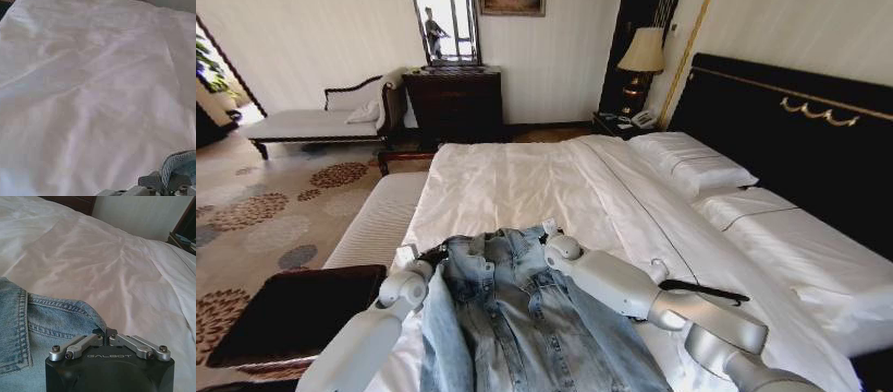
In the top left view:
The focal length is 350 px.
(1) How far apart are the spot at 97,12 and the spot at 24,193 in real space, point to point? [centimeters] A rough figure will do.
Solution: 80 centimeters
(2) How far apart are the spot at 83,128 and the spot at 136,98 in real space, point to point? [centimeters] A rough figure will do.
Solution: 15 centimeters
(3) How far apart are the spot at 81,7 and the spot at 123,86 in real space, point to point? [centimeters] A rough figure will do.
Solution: 51 centimeters
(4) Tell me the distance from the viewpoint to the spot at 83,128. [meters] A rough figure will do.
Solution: 0.57 meters
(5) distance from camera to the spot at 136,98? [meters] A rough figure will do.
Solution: 0.67 meters
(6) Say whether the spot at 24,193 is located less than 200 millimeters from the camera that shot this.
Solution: nope
